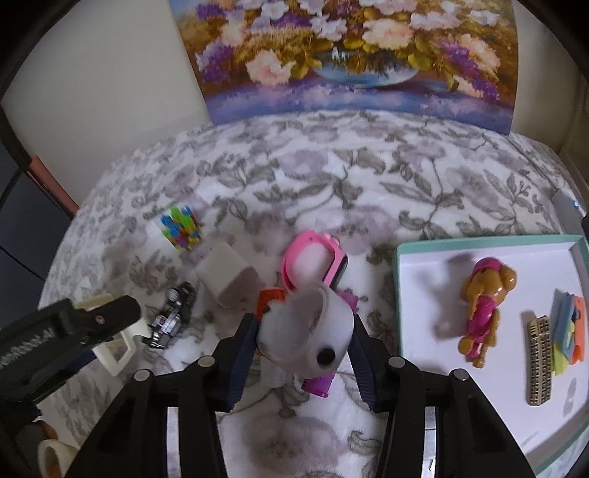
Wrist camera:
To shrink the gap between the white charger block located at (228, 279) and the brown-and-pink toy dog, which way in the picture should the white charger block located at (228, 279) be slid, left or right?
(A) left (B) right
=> B
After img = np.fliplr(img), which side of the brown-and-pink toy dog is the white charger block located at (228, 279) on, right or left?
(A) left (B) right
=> B
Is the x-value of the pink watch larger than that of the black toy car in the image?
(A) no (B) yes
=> B
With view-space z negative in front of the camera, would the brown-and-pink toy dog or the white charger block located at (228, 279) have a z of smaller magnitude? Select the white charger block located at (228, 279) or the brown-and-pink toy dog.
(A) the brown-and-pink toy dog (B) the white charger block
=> A
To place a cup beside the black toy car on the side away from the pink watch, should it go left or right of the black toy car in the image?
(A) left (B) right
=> A
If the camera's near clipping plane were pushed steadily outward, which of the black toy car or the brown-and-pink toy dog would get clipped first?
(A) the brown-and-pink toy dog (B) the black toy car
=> A
